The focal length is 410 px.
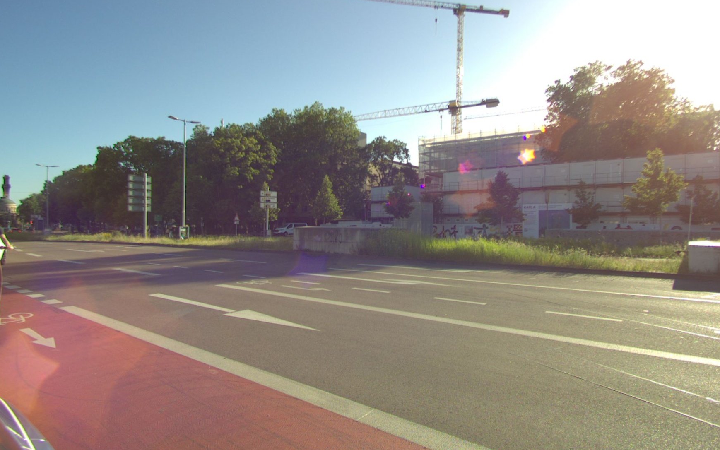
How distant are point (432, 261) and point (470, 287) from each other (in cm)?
522

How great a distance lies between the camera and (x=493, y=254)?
13244 mm

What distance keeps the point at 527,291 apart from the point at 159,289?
7.95m

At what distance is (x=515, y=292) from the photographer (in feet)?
27.6

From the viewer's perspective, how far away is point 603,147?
52133 mm

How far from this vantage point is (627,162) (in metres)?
42.7

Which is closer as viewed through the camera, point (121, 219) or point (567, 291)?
point (567, 291)

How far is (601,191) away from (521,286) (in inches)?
1629

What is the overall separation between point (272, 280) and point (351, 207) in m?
67.2

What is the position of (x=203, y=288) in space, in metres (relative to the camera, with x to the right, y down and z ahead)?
(-3.65, 1.44, 9.57)

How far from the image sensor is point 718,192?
36061 millimetres

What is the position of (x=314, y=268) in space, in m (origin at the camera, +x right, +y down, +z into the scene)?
(-1.44, 1.34, 12.95)

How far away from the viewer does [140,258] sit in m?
17.6

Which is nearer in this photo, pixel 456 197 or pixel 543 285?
pixel 543 285

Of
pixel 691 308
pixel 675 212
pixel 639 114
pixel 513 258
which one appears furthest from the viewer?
pixel 639 114

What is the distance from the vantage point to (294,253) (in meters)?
18.3

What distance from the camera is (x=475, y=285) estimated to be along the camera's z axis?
31.2 feet

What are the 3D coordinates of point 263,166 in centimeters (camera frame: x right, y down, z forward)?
(-1528, -910, 6495)

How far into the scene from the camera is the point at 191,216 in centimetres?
6720

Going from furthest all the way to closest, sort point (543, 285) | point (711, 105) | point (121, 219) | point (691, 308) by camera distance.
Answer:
1. point (121, 219)
2. point (711, 105)
3. point (543, 285)
4. point (691, 308)

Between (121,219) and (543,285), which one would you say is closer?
(543,285)

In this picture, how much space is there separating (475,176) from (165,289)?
155 feet

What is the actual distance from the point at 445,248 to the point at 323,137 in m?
67.0
